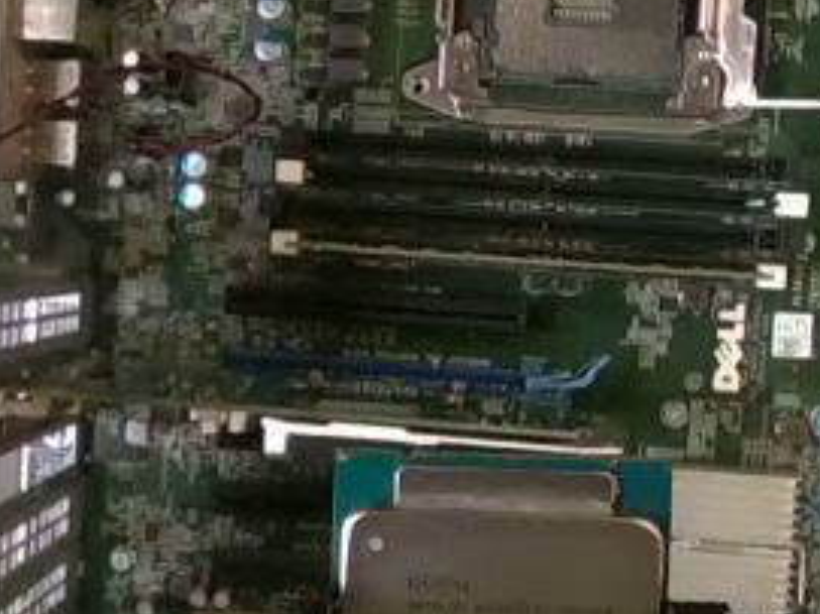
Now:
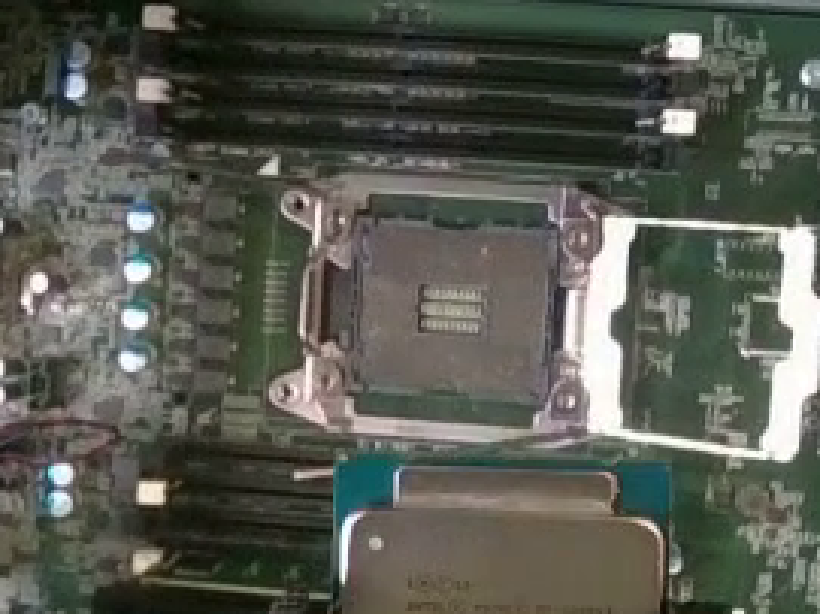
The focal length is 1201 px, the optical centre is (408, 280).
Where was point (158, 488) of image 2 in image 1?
[296, 167]
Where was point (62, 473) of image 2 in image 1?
[194, 164]
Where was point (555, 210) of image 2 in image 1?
out of view
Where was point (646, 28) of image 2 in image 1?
out of view
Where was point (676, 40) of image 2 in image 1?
out of view
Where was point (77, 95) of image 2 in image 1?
out of view
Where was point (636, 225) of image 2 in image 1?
out of view
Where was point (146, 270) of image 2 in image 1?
out of view
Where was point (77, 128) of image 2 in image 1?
out of view
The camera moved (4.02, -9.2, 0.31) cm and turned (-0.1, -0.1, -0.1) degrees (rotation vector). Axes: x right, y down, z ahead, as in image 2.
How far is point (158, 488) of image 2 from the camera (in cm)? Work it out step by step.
Same point in image 1: (296, 167)
Lens distortion: small
Without the rotation = (296, 167) rotated by (0.1, 0.1, 0.1) degrees = (298, 165)
Shift in y = 165 - 488 = -323 px
Pixels from centre = 165 - 280 = -115 px
Depth = (focal length * move down - pixels from centre * move ahead) / shift = (1201 * (-9.2) - (-115) * 0.31) / (-323) = (-11049.2 - (-35.65)) / (-323) = -11013.55 / (-323) = 34.1 cm
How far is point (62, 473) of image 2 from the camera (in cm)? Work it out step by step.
Same point in image 1: (194, 164)
Lens distortion: small
Without the rotation = (194, 164) rotated by (0.1, 0.1, 0.1) degrees = (196, 162)
Shift in y = 162 - 473 = -311 px
Pixels from centre = 162 - 280 = -118 px
Depth = (focal length * move down - pixels from centre * move ahead) / shift = (1201 * (-9.2) - (-118) * 0.31) / (-311) = (-11049.2 - (-36.58)) / (-311) = -11012.62 / (-311) = 35.4 cm
